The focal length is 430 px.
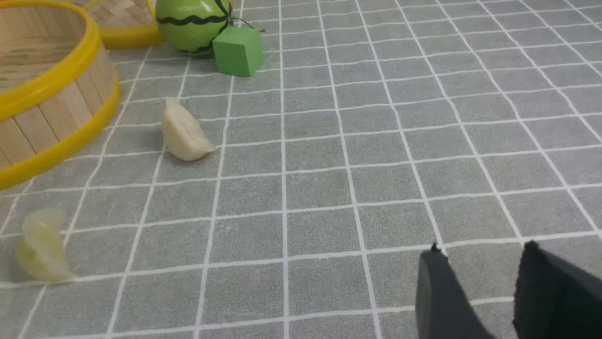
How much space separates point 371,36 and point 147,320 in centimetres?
35.4

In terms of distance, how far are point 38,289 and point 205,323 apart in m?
0.108

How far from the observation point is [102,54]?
0.383m

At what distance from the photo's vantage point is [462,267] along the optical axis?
0.812 ft

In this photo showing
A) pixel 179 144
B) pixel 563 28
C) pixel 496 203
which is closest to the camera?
pixel 496 203

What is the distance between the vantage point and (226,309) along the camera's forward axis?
24.1 cm

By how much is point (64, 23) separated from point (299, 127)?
0.265m

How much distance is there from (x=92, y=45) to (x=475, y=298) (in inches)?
13.45

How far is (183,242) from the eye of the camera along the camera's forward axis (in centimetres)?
27.8

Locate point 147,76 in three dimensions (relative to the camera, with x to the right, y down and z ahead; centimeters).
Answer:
(-15.2, -9.2, 43.7)

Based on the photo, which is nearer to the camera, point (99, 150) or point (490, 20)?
point (99, 150)

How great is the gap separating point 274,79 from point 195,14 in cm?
9.3

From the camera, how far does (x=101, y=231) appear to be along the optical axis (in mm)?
291

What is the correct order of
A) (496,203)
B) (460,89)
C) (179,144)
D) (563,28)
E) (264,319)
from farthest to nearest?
(563,28), (460,89), (179,144), (496,203), (264,319)

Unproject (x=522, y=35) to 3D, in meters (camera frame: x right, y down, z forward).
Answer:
(0.224, -0.136, 0.438)

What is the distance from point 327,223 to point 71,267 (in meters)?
0.162

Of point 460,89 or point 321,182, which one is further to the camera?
point 460,89

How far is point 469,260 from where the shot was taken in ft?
0.821

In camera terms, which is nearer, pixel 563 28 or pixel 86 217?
pixel 86 217

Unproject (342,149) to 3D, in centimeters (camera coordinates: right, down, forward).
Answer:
(3.2, -1.5, 33.3)

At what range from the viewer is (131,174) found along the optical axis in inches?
13.01

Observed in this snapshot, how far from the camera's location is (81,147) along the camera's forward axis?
359 millimetres

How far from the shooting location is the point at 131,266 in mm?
268
